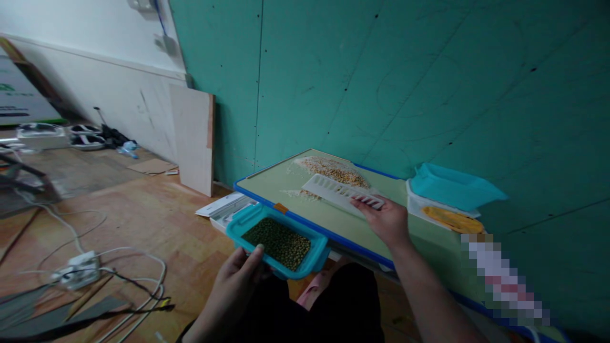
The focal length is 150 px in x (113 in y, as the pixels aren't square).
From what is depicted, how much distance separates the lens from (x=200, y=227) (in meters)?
0.980

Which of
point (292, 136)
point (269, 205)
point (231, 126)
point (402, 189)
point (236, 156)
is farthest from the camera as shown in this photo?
point (236, 156)

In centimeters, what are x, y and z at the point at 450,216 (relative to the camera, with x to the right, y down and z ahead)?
(40.9, 17.4, 42.1)

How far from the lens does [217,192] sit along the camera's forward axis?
1.212m

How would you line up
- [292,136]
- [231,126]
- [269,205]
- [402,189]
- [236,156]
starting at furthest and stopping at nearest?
[236,156]
[231,126]
[292,136]
[402,189]
[269,205]

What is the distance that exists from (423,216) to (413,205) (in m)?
0.049

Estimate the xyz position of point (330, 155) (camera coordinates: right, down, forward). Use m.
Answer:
(0.110, -0.091, 0.677)

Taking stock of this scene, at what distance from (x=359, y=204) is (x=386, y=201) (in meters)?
0.049

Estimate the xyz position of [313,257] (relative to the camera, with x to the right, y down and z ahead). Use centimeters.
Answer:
(1.4, 22.6, 29.1)

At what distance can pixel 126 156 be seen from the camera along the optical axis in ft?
4.934

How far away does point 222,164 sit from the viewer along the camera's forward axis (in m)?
1.238

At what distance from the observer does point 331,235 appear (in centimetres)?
30.9

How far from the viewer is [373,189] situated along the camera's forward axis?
0.481m

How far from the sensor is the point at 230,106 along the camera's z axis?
0.826m

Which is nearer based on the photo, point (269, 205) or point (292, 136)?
point (269, 205)

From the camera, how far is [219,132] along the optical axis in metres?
1.023

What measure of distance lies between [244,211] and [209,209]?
36.65 inches

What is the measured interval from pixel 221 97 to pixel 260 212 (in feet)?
2.830

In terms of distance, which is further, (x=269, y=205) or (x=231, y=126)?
(x=231, y=126)

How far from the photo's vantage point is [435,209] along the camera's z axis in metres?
0.436

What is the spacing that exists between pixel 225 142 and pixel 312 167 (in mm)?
823

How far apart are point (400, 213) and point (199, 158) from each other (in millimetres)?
1239
